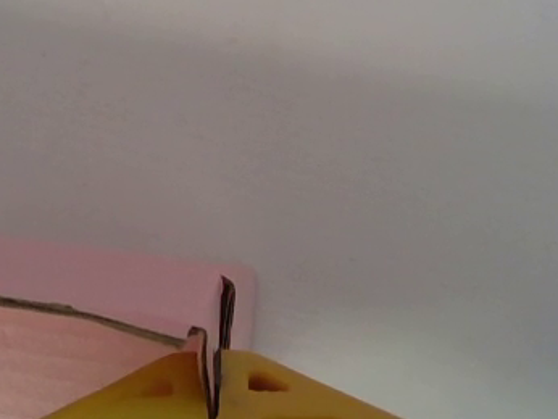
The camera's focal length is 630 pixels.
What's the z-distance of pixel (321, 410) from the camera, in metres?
0.077 m
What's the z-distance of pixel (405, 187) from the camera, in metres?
0.209 m
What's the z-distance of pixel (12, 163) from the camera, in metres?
0.207 m
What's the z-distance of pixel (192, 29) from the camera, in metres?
0.215 m
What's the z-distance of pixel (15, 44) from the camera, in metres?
0.213 m
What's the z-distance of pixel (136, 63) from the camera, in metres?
0.213 m
